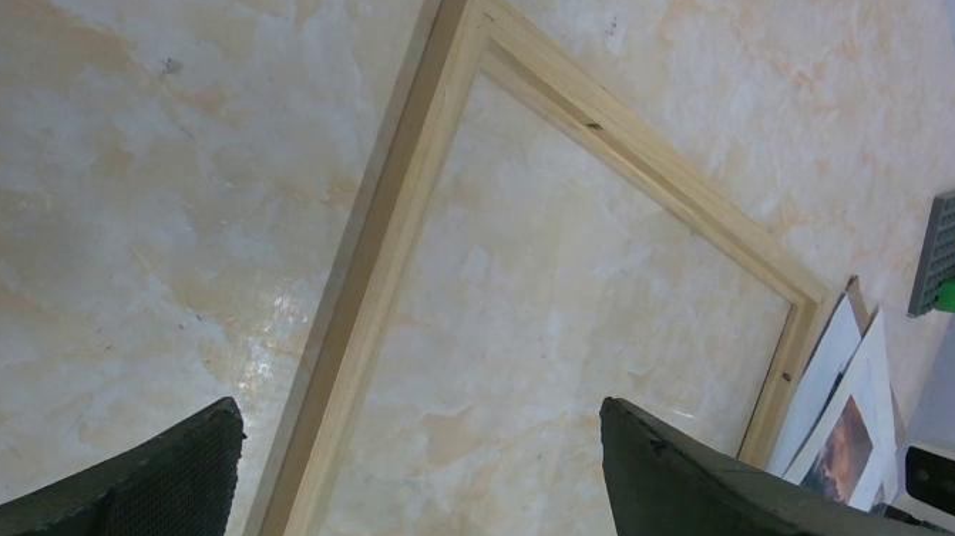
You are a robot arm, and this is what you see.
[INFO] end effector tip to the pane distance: 18.6 cm
